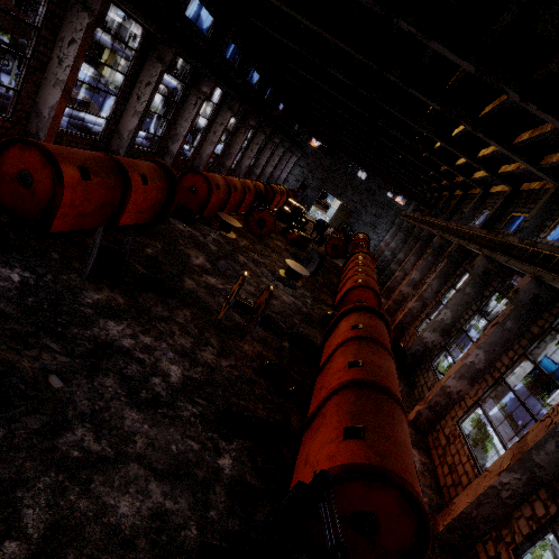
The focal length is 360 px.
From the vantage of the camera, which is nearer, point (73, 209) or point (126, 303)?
point (126, 303)

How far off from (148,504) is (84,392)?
2364mm

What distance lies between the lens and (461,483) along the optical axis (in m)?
9.59

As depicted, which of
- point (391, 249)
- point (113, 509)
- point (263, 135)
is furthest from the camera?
point (391, 249)

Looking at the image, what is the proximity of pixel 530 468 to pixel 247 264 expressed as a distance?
13499mm

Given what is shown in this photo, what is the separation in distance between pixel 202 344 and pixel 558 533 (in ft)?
28.6

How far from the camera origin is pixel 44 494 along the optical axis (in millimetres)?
4990

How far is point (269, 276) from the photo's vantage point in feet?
59.5

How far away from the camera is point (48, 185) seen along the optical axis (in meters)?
9.81

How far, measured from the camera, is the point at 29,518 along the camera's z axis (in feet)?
15.4

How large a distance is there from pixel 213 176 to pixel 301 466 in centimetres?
1684

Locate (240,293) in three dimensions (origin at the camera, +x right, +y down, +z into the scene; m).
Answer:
(-1.51, 0.57, 14.33)

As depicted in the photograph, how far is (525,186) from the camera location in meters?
17.5

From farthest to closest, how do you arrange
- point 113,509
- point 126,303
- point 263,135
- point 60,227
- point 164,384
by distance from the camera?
point 263,135 → point 60,227 → point 126,303 → point 164,384 → point 113,509

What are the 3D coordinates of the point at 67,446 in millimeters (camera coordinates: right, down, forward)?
(-3308, 2621, 5705)

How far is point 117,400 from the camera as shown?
22.7ft

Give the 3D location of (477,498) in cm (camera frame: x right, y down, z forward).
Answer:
(441, 488, 778)

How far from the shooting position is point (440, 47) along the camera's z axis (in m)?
10.1

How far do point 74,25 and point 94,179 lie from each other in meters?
5.56

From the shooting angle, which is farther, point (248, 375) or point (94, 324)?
point (248, 375)

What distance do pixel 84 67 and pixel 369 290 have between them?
57.3 metres

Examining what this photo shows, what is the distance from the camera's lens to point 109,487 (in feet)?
18.0

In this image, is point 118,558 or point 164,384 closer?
point 118,558
